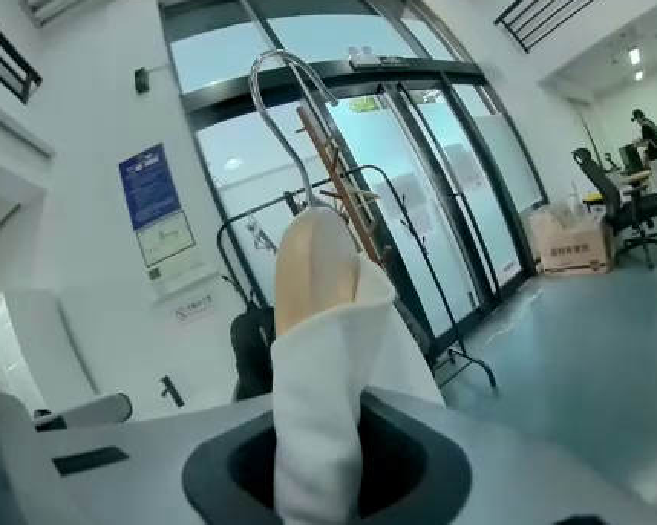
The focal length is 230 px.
For this image, determine the depth of the point at <199, 233>. Roughly is fine. Spell it out.

four feet

Please report the distance between the lens and the point at <498, 81>. Roughly is fine. Spell it out.

seven feet

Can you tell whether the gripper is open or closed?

No, the gripper's fingers can't be made out clearly enough to tell.

How far is the point at <242, 313> from where the picture was taken? Roughly is fine. Spell it out.

four feet

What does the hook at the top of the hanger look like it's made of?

Shiny metal

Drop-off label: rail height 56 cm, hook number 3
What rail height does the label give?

56 cm

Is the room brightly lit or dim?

The room is brightly lit, with daylight coming through the glass doors.

Give me the depth of the point at <487, 181>. Roughly is fine. Spell it out.

seven feet

